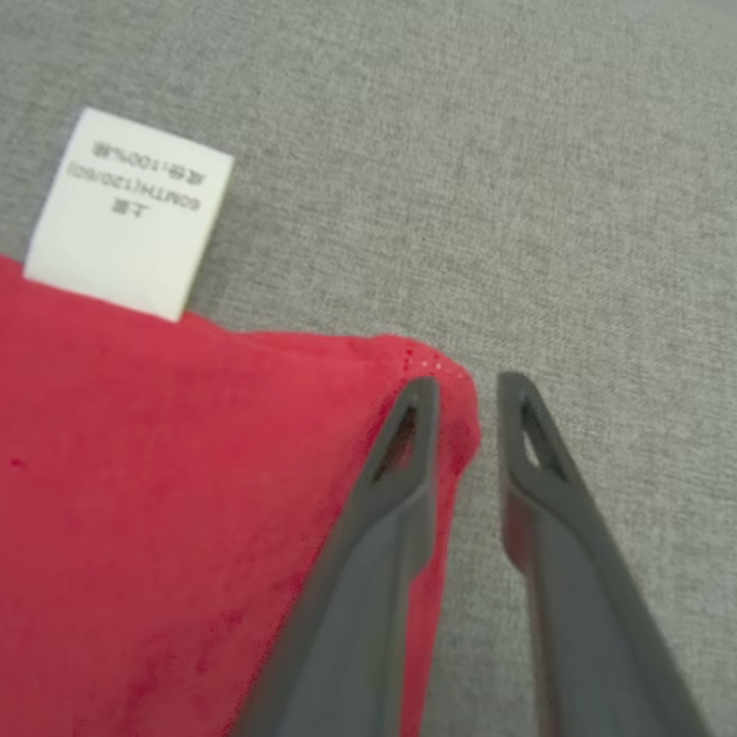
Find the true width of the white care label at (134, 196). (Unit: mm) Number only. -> 27
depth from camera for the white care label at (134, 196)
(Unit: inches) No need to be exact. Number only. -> 4
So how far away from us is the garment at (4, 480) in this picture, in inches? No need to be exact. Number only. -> 4
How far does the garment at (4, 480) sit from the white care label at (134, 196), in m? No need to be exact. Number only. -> 0.05
